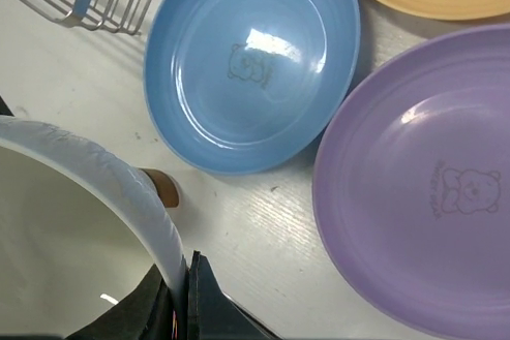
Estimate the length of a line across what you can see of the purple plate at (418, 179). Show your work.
True size: about 19.0 cm
Opposite edges: (416, 48), (416, 328)
Size in the image = 328 - 48 = 280 px
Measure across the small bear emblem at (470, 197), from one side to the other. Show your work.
True size: about 3.0 cm
Opposite edges: (470, 213), (472, 170)
Size in the image = sqrt((472 - 470)^2 + (213 - 170)^2) = 43 px
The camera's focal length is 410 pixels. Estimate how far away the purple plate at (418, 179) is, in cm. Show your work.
Distance = focal length * true size / size in the image = 410 * 19.0 / 280 = 27.8 cm
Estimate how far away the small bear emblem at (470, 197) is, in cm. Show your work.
Distance = focal length * true size / size in the image = 410 * 3.0 / 43 = 28.6 cm
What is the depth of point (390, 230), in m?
0.30
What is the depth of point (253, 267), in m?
0.37
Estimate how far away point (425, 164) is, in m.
0.29
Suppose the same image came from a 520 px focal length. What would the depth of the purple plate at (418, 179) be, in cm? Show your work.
Distance = focal length * true size / size in the image = 520 * 19.0 / 280 = 35.3 cm
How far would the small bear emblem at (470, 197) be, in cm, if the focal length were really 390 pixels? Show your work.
Distance = focal length * true size / size in the image = 390 * 3.0 / 43 = 27.2 cm
